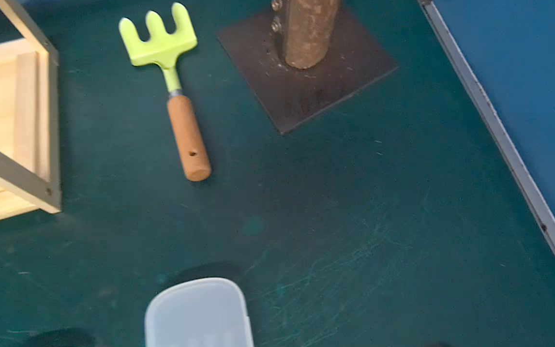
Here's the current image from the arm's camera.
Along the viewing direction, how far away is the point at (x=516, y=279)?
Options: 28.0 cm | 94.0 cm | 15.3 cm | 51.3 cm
28.0 cm
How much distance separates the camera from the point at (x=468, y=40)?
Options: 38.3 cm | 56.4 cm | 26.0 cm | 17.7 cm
38.3 cm
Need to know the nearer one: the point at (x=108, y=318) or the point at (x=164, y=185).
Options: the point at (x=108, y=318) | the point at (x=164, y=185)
the point at (x=108, y=318)
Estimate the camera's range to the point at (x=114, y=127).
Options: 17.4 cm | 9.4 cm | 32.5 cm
32.5 cm
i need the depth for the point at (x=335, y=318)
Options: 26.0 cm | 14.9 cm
26.0 cm
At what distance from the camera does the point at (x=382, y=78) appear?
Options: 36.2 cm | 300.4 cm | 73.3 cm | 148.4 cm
36.2 cm
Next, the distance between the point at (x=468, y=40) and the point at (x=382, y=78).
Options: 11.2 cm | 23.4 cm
11.2 cm
